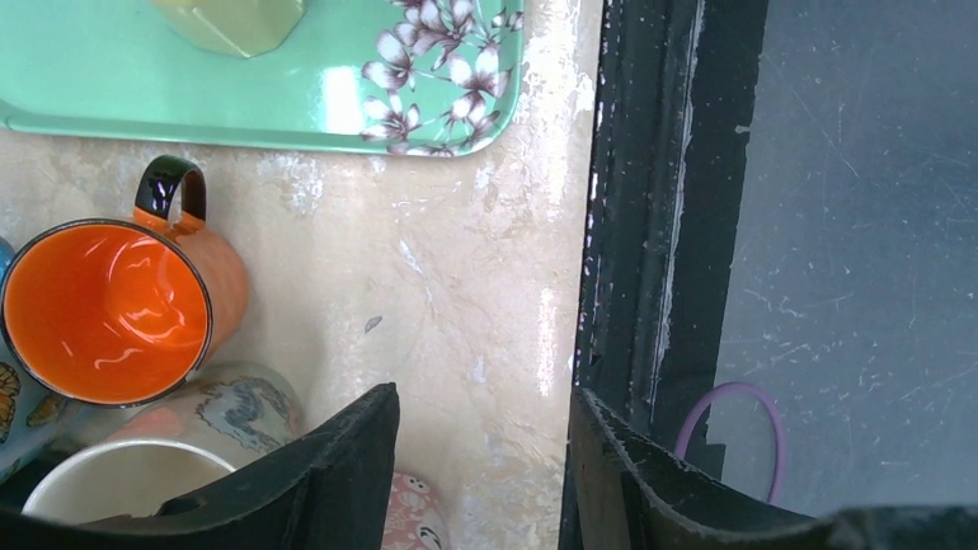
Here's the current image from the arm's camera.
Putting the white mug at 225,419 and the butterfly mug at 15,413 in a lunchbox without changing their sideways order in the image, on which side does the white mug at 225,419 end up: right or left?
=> Right.
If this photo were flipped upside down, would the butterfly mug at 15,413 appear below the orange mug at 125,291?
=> No.
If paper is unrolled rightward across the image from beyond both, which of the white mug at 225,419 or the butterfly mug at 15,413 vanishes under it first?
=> The butterfly mug.
